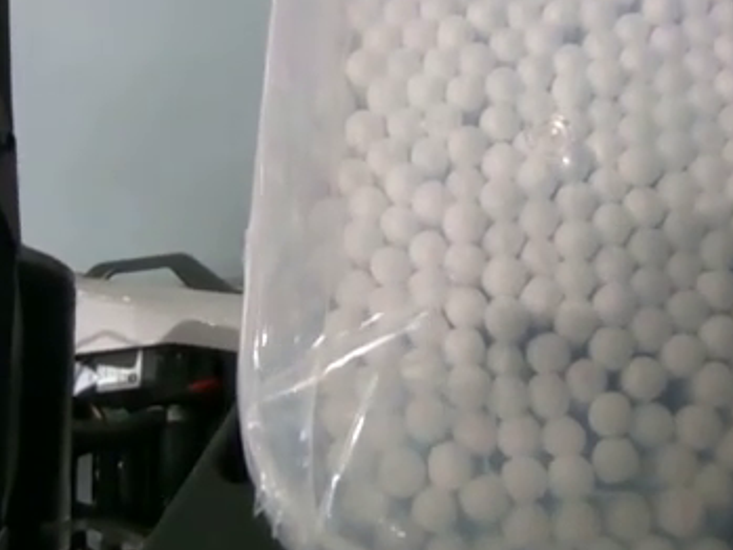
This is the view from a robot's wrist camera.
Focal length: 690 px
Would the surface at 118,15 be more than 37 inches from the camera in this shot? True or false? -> true
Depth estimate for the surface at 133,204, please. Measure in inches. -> 46.3
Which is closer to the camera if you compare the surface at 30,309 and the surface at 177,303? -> surface at 30,309
